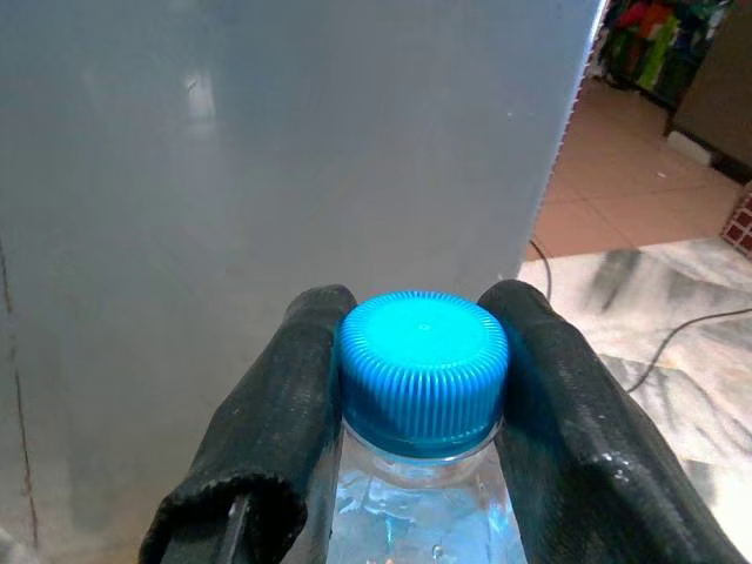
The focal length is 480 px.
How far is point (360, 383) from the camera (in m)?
0.072
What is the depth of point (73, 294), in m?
0.265
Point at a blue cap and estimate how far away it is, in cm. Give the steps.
Position in the image: (424, 353)
Edges: (342, 374), (504, 374)
Size in pixels = 504 - 342 = 162 px
True size ≈ 2.5 cm
Depth = focal length · true size / size in pixels = 480 · 2.5 / 162 = 7.4 cm
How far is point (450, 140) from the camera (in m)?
0.263
